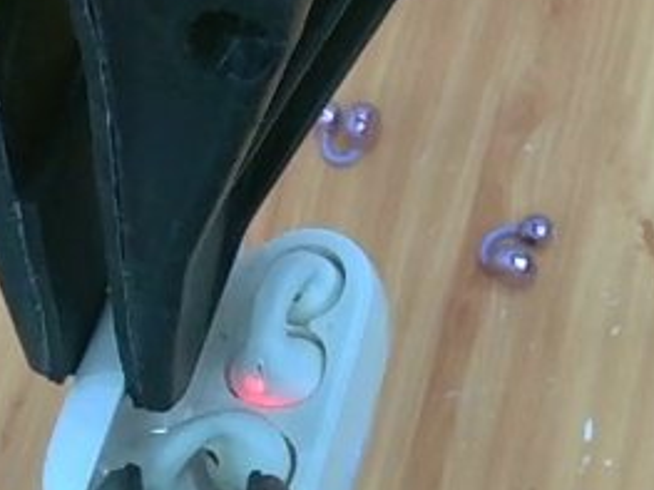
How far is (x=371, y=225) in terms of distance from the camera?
44.5 centimetres

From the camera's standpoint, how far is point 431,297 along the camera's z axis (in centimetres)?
42.8

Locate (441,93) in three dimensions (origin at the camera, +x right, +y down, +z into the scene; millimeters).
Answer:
(45, -61, 461)

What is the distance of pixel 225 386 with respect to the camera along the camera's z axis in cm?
15.9

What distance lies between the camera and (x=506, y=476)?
39.5 cm

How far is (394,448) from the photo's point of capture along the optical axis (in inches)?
16.06

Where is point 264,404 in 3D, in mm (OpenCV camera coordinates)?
(-9, 24, 158)

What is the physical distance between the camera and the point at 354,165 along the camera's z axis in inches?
18.03

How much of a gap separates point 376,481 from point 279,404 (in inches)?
10.09

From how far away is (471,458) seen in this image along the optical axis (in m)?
0.401

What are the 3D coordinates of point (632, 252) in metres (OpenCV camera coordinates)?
(0.112, 0.004, 0.417)

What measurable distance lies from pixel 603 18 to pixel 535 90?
0.039 metres

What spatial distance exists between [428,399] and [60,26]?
0.320m

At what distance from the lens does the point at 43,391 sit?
1.485 ft

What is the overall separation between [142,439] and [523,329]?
0.924ft

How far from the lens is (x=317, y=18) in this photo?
0.444 ft
